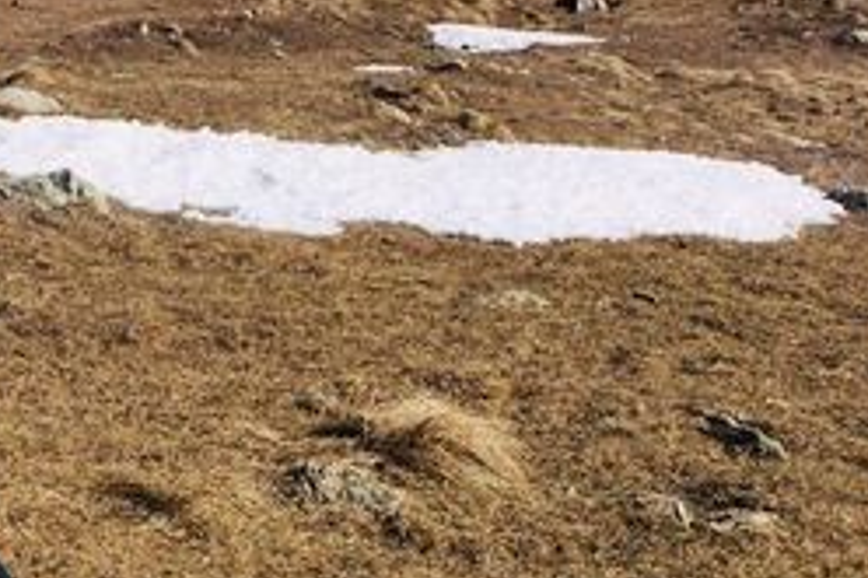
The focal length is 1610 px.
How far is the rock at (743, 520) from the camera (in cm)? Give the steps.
Endpoints: (705, 520), (781, 523)
Real span ≈ 32.5 cm
Apparent span = √((781 - 705)² + (523 - 520)²) = 76 px
Distance = focal length × real span / apparent span = 1610 × 32.5 / 76 = 688.5 cm
